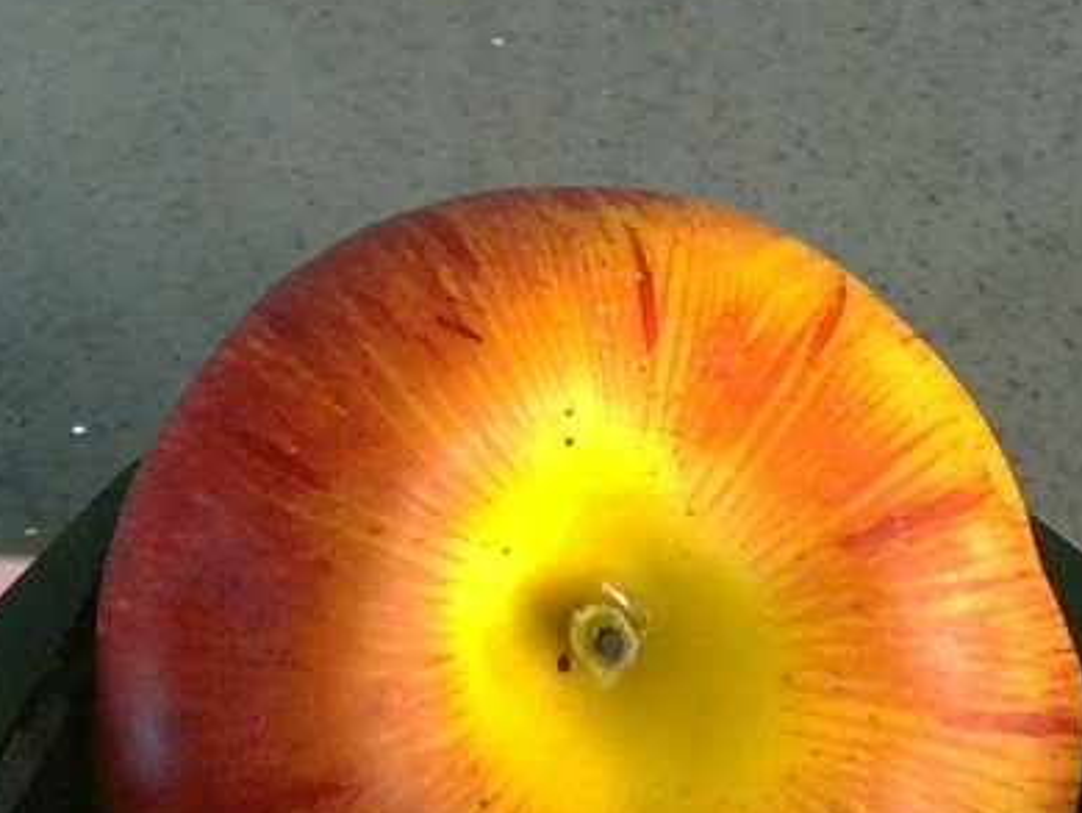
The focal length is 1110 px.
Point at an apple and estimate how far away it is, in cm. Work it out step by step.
Position in the image: (595, 561)
Endpoints: (115, 539), (1033, 539)
Span in pixels = 1033 - 115 = 918 px
True span ≈ 6.1 cm
Distance from the camera = focal length × true span / span in pixels = 1110 × 6.1 / 918 = 7.4 cm
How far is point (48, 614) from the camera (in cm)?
7.4
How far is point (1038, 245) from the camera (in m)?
0.32
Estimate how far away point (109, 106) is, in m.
0.36
